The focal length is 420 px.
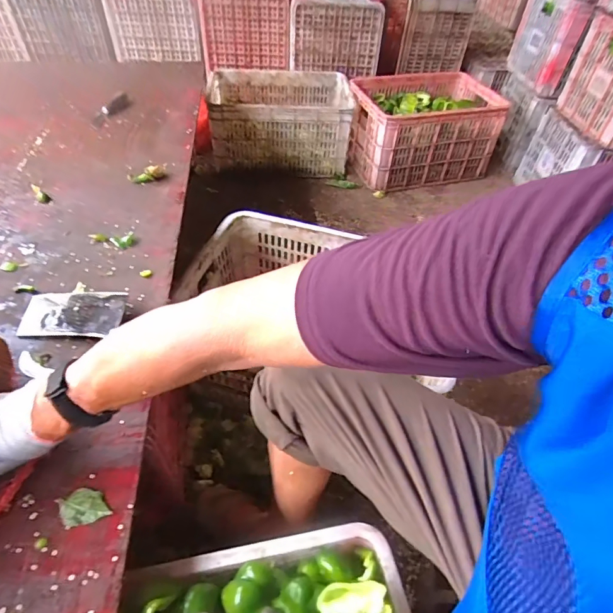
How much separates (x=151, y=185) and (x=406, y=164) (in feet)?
2.978

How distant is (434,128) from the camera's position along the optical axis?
55.26 inches

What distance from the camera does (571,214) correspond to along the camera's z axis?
0.195 meters

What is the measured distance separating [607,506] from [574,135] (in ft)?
4.718

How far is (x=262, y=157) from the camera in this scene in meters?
1.530

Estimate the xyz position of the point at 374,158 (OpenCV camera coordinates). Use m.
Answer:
(0.233, -0.509, 1.447)

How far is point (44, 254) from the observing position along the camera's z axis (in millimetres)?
750

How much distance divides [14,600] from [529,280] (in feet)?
1.764

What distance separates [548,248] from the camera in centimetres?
19.4

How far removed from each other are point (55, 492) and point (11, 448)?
113 millimetres

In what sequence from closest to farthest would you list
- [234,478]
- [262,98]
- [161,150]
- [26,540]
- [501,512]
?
[501,512]
[26,540]
[234,478]
[161,150]
[262,98]

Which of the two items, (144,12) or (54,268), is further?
(144,12)

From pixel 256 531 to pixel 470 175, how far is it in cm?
141.2

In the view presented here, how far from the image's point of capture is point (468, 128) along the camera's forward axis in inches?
56.16

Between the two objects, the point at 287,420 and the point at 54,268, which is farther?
the point at 54,268

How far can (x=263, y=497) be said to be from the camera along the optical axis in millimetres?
802

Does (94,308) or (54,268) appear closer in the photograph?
(94,308)

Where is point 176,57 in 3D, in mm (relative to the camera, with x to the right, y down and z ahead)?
(-507, -977, 1646)

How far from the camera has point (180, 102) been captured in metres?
1.194

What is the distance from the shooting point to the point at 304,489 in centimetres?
58.1

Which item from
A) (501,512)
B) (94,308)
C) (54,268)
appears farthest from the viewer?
(54,268)

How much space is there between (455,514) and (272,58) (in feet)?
5.576

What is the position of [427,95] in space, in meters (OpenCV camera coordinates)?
(0.449, -0.781, 1.556)
